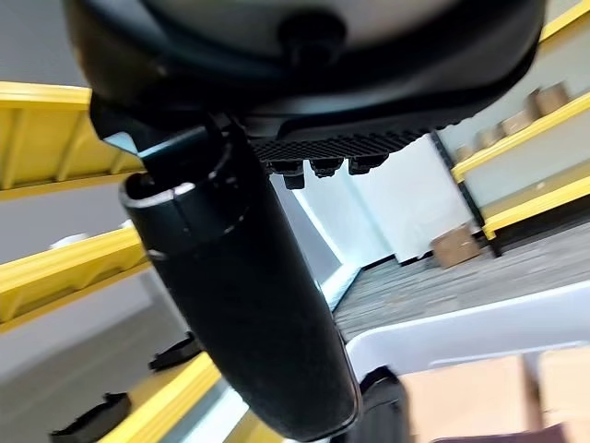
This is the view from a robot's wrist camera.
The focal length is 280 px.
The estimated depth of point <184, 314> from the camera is 6.4cm.
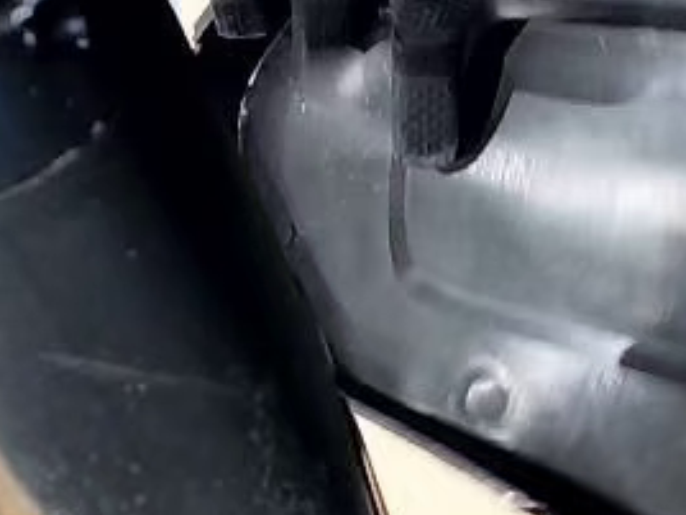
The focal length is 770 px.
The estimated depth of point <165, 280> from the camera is 6.4cm.
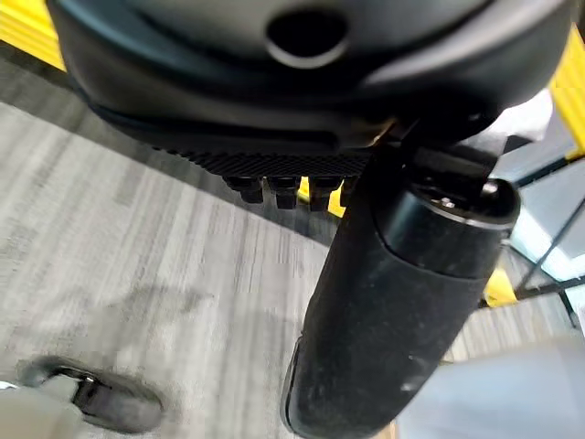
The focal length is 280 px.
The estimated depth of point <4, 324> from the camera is 40.6cm.
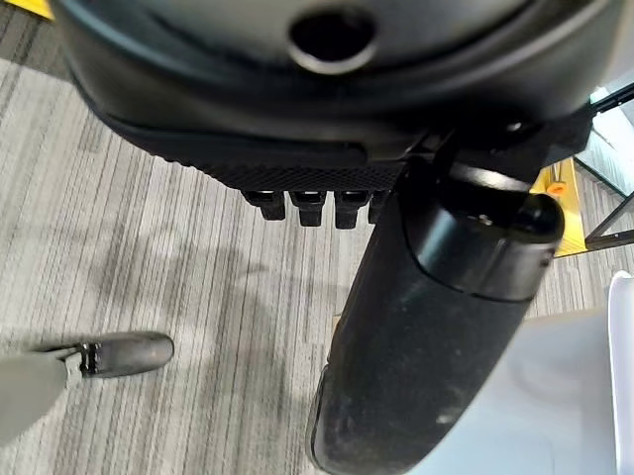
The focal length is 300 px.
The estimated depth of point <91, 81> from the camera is 5.2cm.
